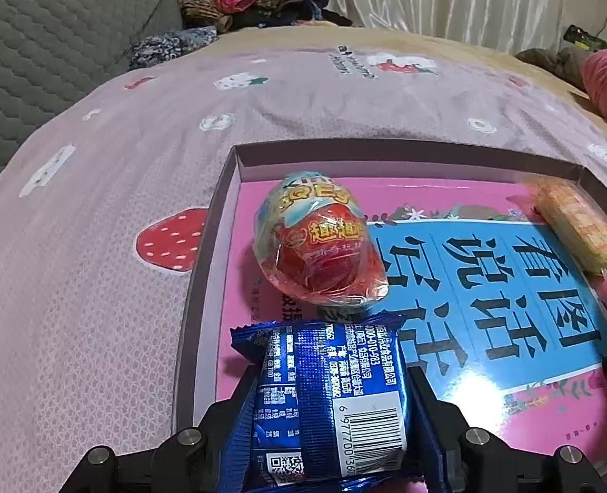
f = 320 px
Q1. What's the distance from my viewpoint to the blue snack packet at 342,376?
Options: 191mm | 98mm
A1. 98mm

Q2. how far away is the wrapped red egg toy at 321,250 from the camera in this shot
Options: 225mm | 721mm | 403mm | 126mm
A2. 126mm

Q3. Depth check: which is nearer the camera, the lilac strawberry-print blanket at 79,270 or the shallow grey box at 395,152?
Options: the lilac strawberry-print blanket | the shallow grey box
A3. the lilac strawberry-print blanket

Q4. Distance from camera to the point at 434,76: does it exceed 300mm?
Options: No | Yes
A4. Yes

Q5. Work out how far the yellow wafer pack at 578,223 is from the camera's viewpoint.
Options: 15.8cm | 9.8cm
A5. 15.8cm

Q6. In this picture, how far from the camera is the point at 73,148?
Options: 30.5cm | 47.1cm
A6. 30.5cm

